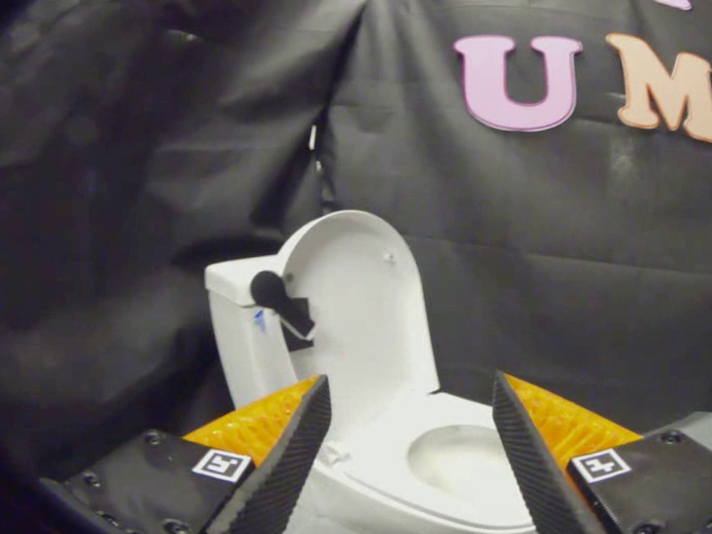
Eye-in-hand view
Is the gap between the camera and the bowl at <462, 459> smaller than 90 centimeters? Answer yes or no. yes
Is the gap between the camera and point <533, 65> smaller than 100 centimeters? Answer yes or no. yes
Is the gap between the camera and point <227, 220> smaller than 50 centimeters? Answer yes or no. no
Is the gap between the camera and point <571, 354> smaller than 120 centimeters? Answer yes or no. yes
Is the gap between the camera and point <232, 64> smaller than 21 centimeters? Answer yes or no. no
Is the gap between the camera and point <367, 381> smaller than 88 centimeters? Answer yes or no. yes
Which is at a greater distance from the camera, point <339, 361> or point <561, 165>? point <561, 165>
